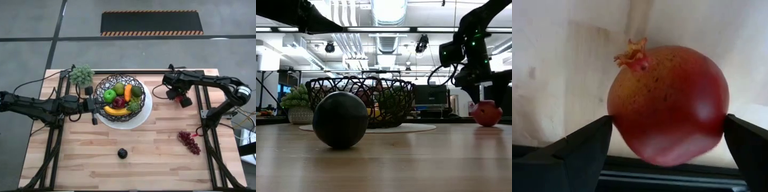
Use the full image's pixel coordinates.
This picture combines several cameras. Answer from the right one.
From the lens, the pomegranate at (668, 104) is about 9.0 centimeters away.
The real width of the pomegranate at (668, 104) is roughly 7.1 centimeters.
